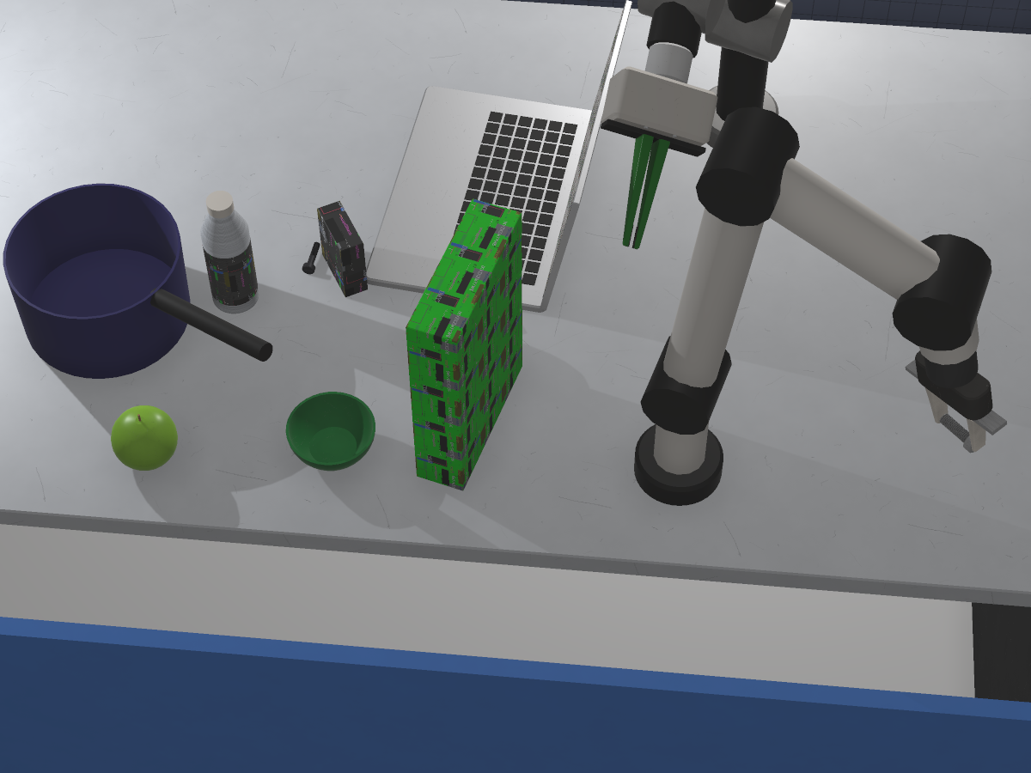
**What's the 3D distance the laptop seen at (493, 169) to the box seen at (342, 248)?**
0.9 feet

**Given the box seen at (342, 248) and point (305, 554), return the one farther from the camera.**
point (305, 554)

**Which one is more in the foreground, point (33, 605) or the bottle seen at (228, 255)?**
the bottle seen at (228, 255)

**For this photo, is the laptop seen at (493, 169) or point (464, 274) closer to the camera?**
point (464, 274)

